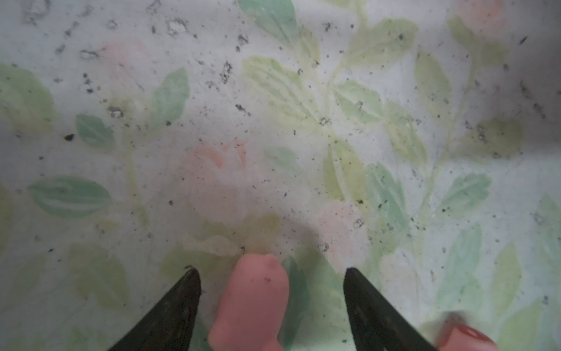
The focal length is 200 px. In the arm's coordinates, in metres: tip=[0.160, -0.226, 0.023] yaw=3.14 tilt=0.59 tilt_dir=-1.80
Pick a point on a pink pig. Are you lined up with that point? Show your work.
Pink pig: pixel (252, 305)
Where the gripper would land: (272, 282)
Error right in the image ≈ -0.010 m
Error up in the image ≈ -0.004 m
Image right, in the arm's axes = (cos(yaw), sin(yaw)) = (cos(3.14), sin(3.14)) = (-1.000, 0.002)
Image up, in the arm's axes = (-sin(yaw), cos(yaw)) = (-0.002, -1.000)
Move = error right * image right + error up * image up = -0.010 * (-1.000, 0.002) + (-0.004) * (-0.002, -1.000) = (0.010, 0.004) m
Target = tip + move = (0.160, -0.226) + (0.010, 0.004) = (0.170, -0.222) m
Length of the move = sqrt(0.010^2 + 0.004^2) = 0.011 m
Lined up (within 0.02 m)? 0.011 < 0.02, so yes
